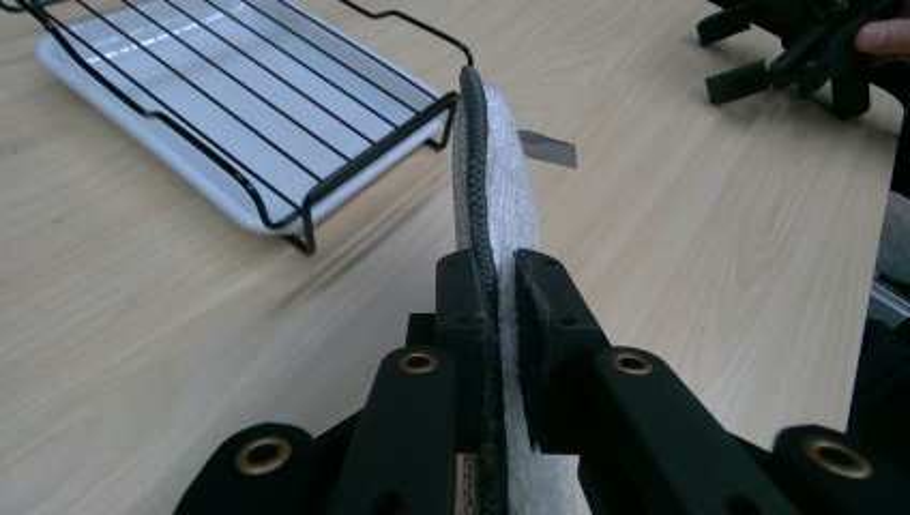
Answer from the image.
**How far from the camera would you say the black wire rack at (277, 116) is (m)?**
about 0.270 m

